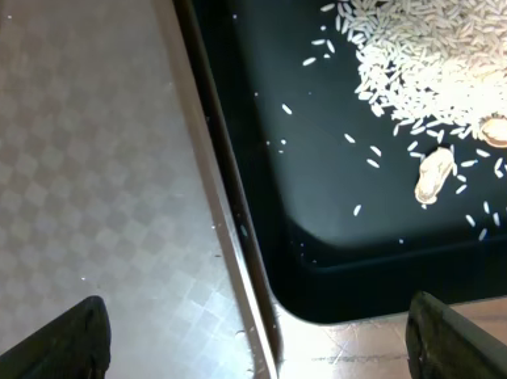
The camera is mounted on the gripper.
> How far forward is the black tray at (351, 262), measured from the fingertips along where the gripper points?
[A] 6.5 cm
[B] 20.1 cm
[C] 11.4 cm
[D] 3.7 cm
[C]
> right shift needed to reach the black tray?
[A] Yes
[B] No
[A]
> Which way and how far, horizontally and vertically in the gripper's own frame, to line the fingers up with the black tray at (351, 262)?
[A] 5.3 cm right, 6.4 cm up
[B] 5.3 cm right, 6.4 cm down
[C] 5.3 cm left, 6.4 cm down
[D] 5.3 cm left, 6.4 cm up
[B]
